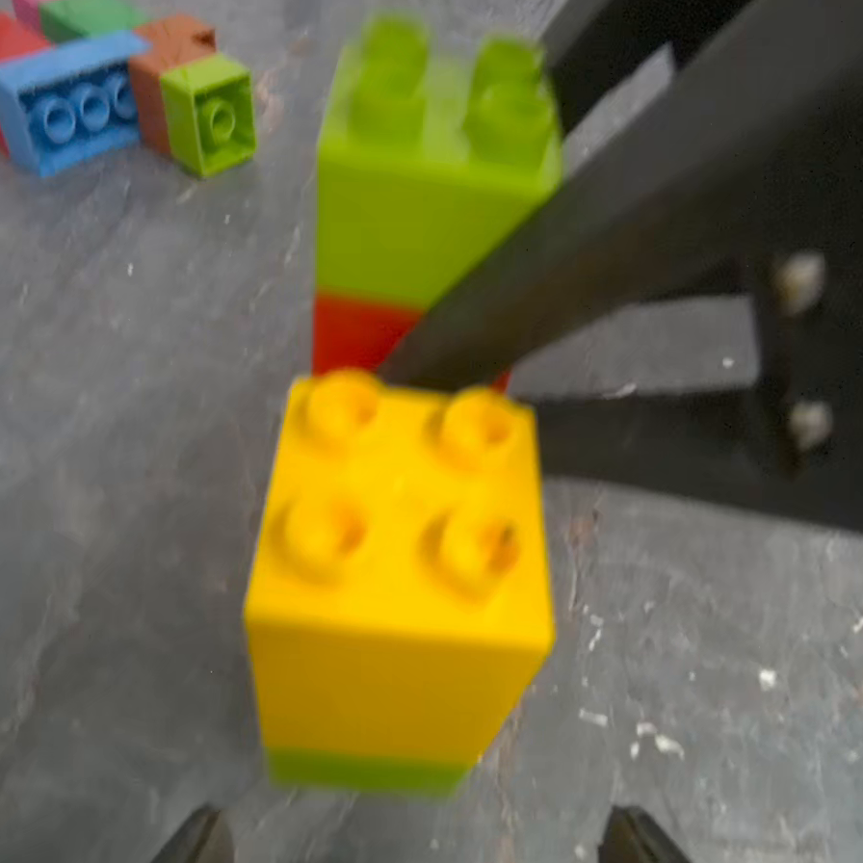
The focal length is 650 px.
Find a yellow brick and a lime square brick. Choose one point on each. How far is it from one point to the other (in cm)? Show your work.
Yellow brick: at (400, 578), depth ~ 6.8 cm
Lime square brick: at (438, 137), depth ~ 8.2 cm
Difference across the image ~ 5.1 cm
Depth difference = 8.2 - 6.8 = 1.4 cm
Straight-line distance = sqrt(difference across the image**2 + depth difference**2) = sqrt(5.1**2 + 1.4**2) = 5.3 cm
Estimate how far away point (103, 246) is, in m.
0.24
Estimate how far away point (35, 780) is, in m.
0.14
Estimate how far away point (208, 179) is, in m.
0.28
